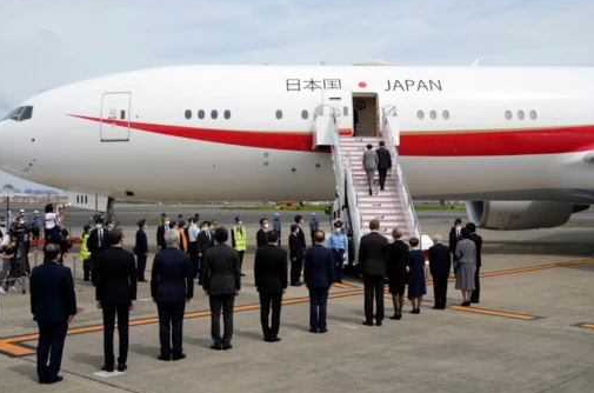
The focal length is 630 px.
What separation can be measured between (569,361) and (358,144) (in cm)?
1022

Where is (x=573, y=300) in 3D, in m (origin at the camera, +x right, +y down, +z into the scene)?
(4.92, 1.85, 11.20)

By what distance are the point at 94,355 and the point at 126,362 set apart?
2.12 ft

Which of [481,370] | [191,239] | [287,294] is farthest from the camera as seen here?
[191,239]

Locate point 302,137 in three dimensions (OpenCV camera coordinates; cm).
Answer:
(16, -161, 1694)

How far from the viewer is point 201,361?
23.5ft

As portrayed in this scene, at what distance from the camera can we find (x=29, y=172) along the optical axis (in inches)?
670

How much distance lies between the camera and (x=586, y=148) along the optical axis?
58.4 feet

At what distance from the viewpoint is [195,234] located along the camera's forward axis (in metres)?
16.1

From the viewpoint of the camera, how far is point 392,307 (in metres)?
10.7

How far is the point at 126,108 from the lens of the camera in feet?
54.9

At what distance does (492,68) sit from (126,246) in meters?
14.0

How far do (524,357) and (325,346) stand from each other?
235 cm

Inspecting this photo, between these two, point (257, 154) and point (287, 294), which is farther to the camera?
point (257, 154)

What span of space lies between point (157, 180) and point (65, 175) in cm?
245

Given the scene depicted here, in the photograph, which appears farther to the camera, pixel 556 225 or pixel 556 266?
pixel 556 225

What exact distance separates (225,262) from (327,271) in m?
1.66

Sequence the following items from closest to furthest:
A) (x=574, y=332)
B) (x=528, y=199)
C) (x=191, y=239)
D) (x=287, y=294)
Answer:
(x=574, y=332), (x=287, y=294), (x=191, y=239), (x=528, y=199)

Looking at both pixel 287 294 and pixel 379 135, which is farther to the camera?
pixel 379 135

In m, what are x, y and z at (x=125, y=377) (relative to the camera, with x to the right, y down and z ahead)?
(-1.77, 1.86, 6.52)

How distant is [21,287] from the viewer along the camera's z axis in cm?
1288

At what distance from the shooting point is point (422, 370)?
677 cm

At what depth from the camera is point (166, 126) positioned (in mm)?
16621
